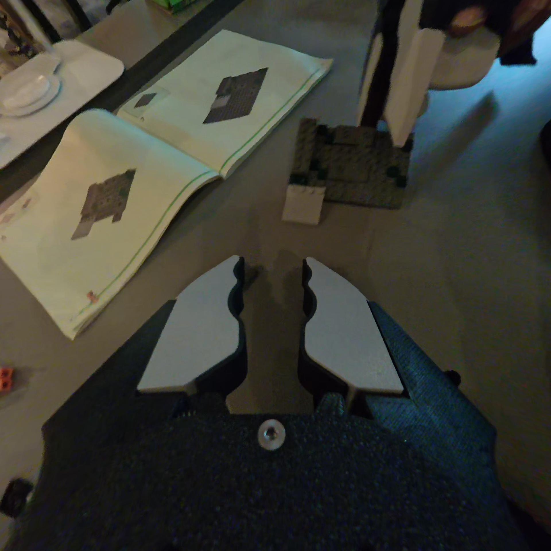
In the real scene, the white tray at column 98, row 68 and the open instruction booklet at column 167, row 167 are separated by 25 centimeters, point to point.
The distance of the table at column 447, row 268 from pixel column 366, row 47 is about 29 centimeters.
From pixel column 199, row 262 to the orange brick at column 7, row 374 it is 17 centimeters.
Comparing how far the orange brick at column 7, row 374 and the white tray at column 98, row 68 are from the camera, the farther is the white tray.
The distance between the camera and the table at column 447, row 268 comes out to 18 centimeters.
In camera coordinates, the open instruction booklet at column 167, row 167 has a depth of 22 centimeters.
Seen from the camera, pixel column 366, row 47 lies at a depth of 28 centimeters.
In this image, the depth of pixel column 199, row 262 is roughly 20 centimeters.
